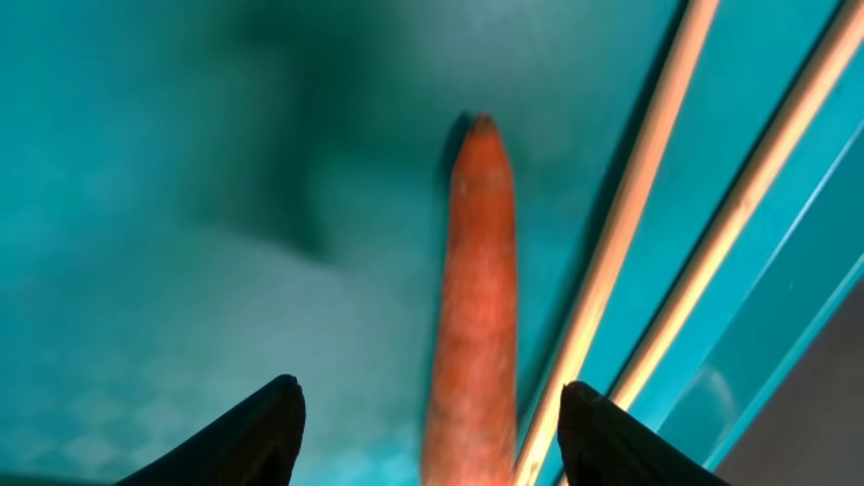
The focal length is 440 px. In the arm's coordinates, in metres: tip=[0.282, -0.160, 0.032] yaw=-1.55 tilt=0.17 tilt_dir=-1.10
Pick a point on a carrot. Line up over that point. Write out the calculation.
Carrot: pixel (469, 438)
Spot straight below the gripper: (411, 311)
Gap right in the picture ~ 0.013 m
Gap up in the picture ~ -0.028 m
Picture right, in the arm's axes = (cos(yaw), sin(yaw)) = (cos(-1.55), sin(-1.55)) = (0.021, -1.000)
Picture up, in the arm's axes = (-sin(yaw), cos(yaw)) = (1.000, 0.021)
Move = gap right * picture right + gap up * picture up = 0.013 * (0.021, -1.000) + (-0.028) * (1.000, 0.021) = (-0.028, -0.014) m
New position = tip + move = (0.282, -0.160) + (-0.028, -0.014) = (0.254, -0.174) m
Length of the move = sqrt((-0.028)**2 + (-0.014)**2) = 0.031 m
Lined up already (within 0.02 m)? 0.031 >= 0.02, so no
